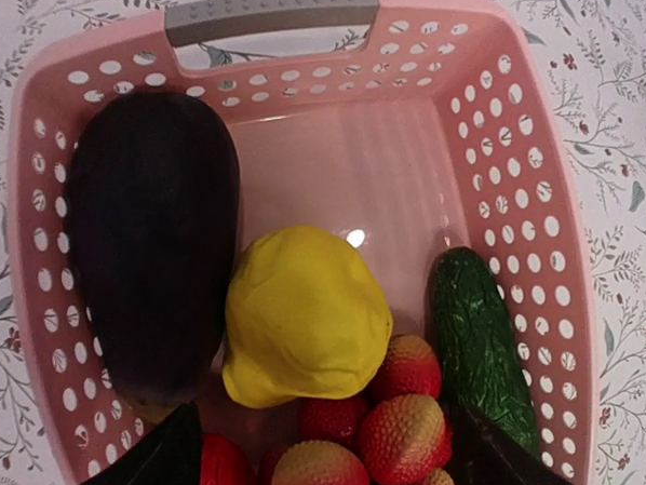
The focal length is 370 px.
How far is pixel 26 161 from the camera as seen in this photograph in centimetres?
10.3

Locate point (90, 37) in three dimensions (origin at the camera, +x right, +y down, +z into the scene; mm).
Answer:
(-87, -76, 103)

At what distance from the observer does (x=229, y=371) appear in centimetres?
14.9

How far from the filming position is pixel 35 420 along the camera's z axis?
16.1 centimetres

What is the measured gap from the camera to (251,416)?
17.6 cm

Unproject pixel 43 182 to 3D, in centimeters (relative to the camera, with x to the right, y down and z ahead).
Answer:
(-10.8, -2.3, 11.3)

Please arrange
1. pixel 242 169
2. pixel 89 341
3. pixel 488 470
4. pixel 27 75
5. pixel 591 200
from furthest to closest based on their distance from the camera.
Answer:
pixel 591 200 → pixel 242 169 → pixel 89 341 → pixel 27 75 → pixel 488 470

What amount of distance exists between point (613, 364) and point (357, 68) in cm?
27.8

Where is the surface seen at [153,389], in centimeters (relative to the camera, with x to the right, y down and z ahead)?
(-6.6, 5.7, 12.5)

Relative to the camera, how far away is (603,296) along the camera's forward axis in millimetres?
215

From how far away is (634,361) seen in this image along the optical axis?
217 millimetres

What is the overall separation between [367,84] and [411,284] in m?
0.11

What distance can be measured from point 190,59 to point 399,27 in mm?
86

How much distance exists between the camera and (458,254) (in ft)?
0.58

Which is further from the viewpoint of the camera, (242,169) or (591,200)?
(591,200)

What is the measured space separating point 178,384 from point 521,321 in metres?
0.16

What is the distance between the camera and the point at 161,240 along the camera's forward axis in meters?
0.12

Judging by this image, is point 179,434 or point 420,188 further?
point 420,188

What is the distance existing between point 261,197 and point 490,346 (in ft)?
0.44

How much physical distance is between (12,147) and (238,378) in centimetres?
13.0

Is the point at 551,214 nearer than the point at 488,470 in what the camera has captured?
No

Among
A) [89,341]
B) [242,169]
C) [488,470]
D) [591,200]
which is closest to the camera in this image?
[488,470]

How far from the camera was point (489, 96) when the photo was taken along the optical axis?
0.15 meters
